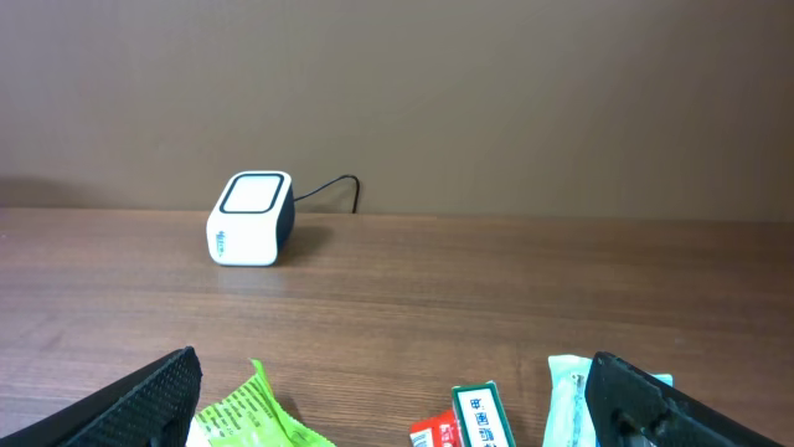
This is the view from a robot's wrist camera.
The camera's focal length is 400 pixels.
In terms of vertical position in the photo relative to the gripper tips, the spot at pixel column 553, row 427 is further down.
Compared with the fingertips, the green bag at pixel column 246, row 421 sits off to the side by 9.8 centimeters left.
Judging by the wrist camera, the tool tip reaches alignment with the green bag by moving down.
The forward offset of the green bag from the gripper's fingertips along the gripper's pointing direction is 11.4 centimeters.
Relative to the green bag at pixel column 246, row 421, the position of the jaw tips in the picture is higher.
